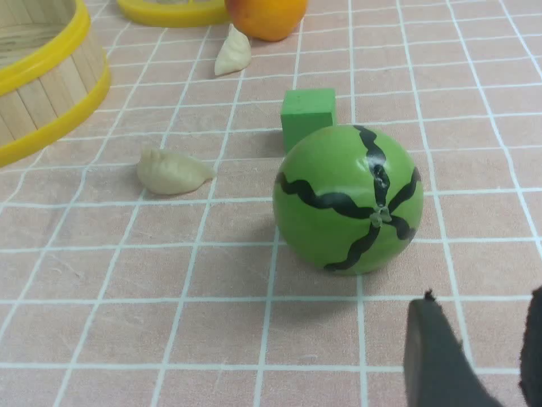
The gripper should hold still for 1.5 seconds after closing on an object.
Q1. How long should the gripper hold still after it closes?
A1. It should hold still for 1.5 seconds.

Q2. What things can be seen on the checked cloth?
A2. Toy watermelon, green block, two dumplings, orange fruit, yellow-rimmed steamer pieces

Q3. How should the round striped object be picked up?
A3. Grip both sides evenly so it doesn't roll

Q4. Is it more than 30 in from the camera to the spot at pixel x=182, y=318? Answer yes or no.
A4. No

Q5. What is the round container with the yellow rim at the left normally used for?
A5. Steaming food

